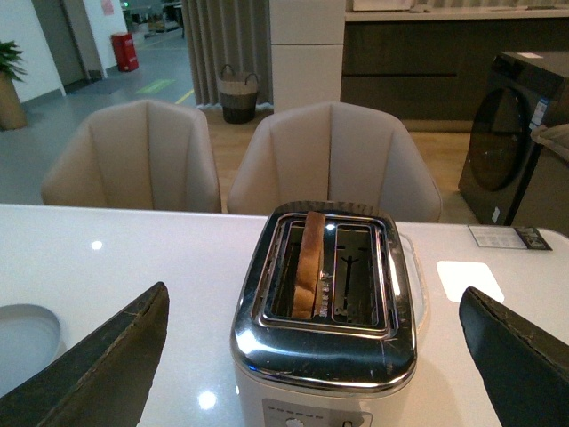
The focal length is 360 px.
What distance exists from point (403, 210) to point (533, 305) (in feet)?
1.124

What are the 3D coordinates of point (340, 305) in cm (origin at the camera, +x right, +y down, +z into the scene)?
(7.4, 11.4, 46.1)

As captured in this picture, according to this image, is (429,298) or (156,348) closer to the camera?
(156,348)

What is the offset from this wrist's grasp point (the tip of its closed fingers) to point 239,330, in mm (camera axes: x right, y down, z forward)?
(-44, 69, 188)

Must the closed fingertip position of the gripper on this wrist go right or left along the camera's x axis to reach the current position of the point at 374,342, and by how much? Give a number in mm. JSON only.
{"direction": "right", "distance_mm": 61}

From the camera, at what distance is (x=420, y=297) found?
0.547 metres

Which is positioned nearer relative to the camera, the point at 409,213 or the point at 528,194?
the point at 409,213

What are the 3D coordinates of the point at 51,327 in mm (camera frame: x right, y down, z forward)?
(-343, 162, 516)

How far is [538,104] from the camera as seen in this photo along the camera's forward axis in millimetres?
1562

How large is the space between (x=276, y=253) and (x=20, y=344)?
1.338 feet

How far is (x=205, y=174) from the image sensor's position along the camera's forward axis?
34.72 inches

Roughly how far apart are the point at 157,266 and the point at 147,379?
1.951 feet

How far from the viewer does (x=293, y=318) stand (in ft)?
0.962

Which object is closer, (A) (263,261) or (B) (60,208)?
(A) (263,261)

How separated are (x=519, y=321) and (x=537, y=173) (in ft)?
6.079

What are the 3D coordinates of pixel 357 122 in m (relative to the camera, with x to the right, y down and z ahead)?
(0.182, -0.237, 0.877)

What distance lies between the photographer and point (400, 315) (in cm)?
29.5

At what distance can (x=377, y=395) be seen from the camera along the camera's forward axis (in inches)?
9.95

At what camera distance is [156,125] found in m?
0.957

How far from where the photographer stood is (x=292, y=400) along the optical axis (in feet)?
0.886

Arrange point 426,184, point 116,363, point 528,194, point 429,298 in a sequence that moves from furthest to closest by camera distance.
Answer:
point 528,194
point 426,184
point 429,298
point 116,363

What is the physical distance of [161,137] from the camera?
955 mm

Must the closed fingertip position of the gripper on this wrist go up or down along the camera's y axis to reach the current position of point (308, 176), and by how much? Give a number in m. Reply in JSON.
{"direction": "up", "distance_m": 0.128}

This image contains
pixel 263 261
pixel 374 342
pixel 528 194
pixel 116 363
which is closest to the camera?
pixel 116 363

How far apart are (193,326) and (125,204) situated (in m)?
0.602

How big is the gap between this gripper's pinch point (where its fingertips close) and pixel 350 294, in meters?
0.372

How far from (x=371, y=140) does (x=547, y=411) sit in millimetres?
849
